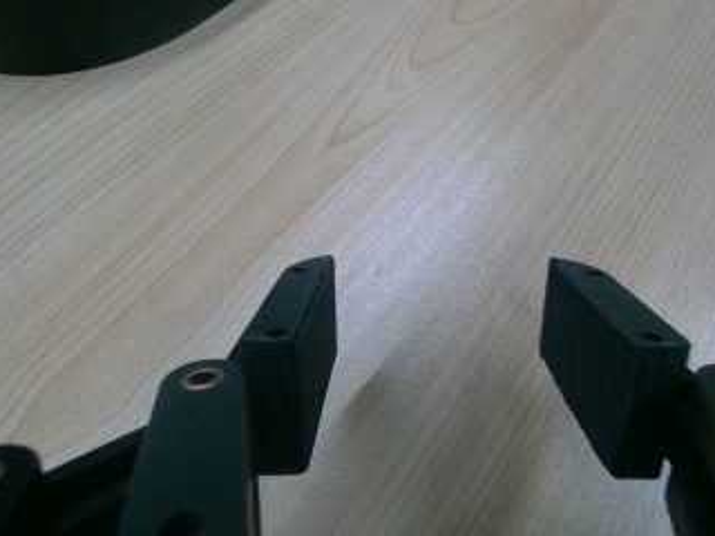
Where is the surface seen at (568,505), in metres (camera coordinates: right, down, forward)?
(0.045, 0.051, 0.099)

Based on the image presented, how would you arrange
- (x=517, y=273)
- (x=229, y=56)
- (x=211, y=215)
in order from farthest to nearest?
1. (x=229, y=56)
2. (x=211, y=215)
3. (x=517, y=273)

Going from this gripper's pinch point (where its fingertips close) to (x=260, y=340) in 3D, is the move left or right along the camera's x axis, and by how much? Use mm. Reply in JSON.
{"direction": "left", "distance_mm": 32}

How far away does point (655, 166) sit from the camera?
0.456 feet

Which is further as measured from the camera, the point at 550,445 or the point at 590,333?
the point at 550,445

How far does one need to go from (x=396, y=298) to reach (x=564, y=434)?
5.2 cm

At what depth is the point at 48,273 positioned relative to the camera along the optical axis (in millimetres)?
151

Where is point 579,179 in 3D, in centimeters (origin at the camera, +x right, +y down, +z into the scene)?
(6.7, -2.6, 14.0)

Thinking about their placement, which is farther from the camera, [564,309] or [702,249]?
[702,249]

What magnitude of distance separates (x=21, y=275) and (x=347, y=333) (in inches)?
4.02

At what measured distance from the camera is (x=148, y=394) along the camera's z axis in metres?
0.127

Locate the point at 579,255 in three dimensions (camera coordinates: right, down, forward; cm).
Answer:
(6.1, -0.3, 12.8)

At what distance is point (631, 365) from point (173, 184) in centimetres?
14.4

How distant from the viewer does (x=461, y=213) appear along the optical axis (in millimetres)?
140

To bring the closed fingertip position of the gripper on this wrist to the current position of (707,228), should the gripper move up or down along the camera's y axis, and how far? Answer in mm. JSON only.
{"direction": "up", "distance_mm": 18}

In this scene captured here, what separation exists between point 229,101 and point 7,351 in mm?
105

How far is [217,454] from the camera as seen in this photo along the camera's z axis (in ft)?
0.180

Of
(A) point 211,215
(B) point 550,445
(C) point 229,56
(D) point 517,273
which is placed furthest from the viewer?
(C) point 229,56

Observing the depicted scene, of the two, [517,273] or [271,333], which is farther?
[517,273]

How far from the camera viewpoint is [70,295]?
14.6cm

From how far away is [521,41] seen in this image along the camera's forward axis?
0.175m

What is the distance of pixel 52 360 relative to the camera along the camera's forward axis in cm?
13.6

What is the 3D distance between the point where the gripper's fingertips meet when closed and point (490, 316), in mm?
20

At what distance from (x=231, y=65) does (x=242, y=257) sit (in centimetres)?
9.0

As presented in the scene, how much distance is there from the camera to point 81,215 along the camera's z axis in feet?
0.529

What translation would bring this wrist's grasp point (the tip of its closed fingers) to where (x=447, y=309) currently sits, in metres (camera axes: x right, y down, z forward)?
(0.006, 0.003, 0.014)

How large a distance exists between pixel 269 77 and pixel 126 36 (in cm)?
6.1
